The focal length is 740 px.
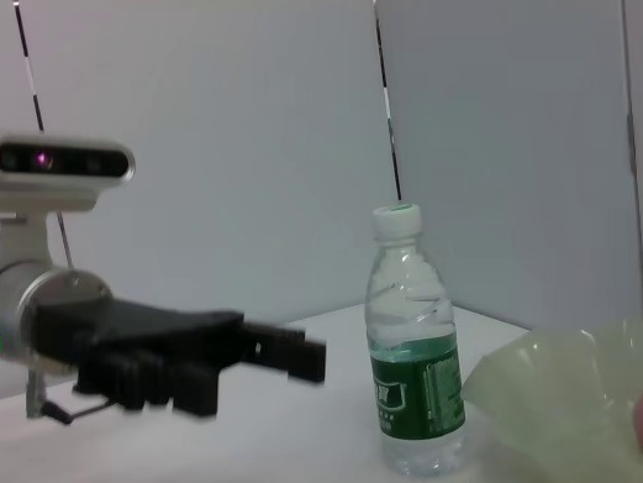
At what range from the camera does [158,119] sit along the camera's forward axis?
0.833 metres

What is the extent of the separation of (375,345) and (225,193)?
429 mm

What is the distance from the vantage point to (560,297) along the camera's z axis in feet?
2.287

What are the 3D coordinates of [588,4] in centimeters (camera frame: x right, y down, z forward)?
(21.3, -19.0, 59.1)

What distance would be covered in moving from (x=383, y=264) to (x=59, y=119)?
0.465 metres

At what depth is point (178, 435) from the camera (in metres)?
0.630

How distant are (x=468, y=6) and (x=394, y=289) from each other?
388mm

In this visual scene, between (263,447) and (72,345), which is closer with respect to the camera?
(72,345)

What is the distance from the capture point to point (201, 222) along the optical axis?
2.843ft

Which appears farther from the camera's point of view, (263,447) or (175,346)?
(263,447)

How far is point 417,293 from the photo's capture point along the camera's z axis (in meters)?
0.472

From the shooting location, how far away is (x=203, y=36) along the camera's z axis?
2.751 feet

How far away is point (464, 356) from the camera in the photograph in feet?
2.339

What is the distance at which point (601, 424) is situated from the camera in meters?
0.520

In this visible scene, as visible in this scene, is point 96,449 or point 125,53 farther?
point 125,53

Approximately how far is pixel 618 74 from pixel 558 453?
312mm

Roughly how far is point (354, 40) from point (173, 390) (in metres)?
0.658

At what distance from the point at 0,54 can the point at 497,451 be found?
1.982 ft

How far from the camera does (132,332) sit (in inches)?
14.15

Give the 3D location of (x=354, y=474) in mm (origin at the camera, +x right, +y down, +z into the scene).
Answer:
(23, 160, 517)

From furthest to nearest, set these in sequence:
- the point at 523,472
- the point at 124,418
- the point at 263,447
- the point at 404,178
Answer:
the point at 404,178 → the point at 124,418 → the point at 263,447 → the point at 523,472

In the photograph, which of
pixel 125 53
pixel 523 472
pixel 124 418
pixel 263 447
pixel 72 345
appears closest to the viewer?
pixel 72 345

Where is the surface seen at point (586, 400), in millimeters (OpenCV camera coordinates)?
(193, 116, 541)
